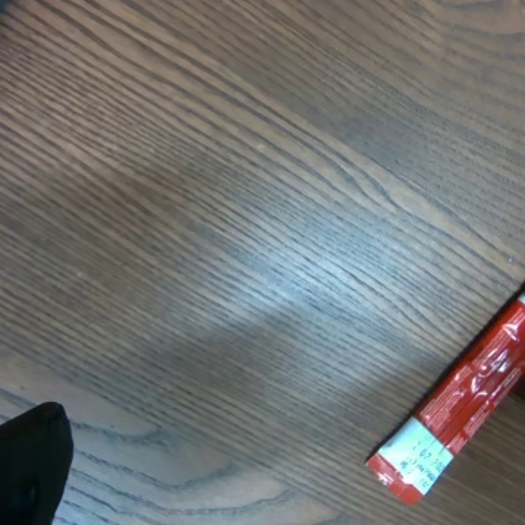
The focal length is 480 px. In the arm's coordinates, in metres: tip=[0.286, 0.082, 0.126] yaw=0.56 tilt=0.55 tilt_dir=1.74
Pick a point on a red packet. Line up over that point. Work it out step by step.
Red packet: at (409, 461)
Going straight down, the gripper lands at: (249, 346)
Offset right in the picture ≈ 0.078 m
Offset up in the picture ≈ -0.057 m
Picture right, in the arm's axes = (cos(yaw), sin(yaw)) = (cos(0.56), sin(0.56)) = (0.847, 0.531)
Picture up, in the arm's axes = (-sin(yaw), cos(yaw)) = (-0.531, 0.847)
Move = offset right × picture right + offset up × picture up = 0.078 × (0.847, 0.531) + (-0.057) × (-0.531, 0.847) = (0.096, -0.007) m
Target = tip + move = (0.286, 0.082) + (0.096, -0.007) = (0.382, 0.075) m
Length of the move = √(0.096² + (-0.007)²) = 0.096 m
Lined up before moving (within 0.02 m)? 0.096 ≥ 0.02, so no
